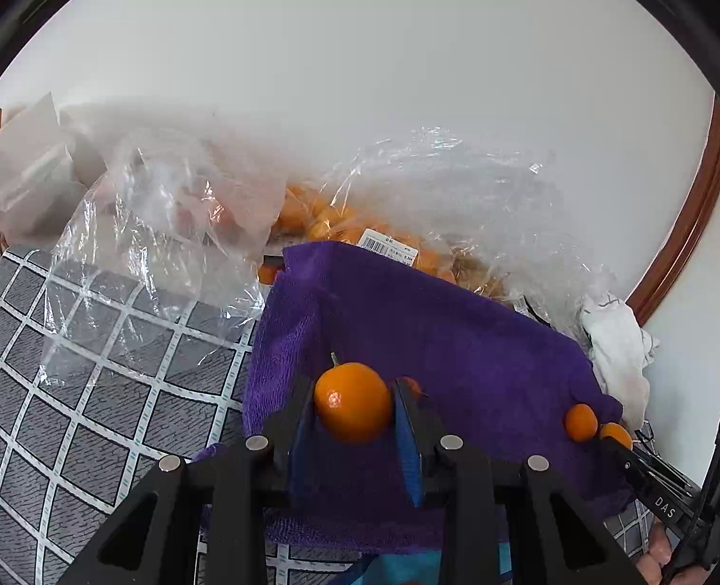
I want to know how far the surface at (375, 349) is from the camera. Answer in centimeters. It's about 20.7 centimeters away.
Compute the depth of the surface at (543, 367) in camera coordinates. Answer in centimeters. It's roughly 27.8 centimeters from the lens.
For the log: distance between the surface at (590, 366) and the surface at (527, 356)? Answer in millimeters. Close to 101 millimeters.
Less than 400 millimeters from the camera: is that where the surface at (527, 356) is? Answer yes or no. Yes.
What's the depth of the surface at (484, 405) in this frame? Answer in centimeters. 20.6 centimeters from the camera.
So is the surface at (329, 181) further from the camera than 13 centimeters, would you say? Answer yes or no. Yes.
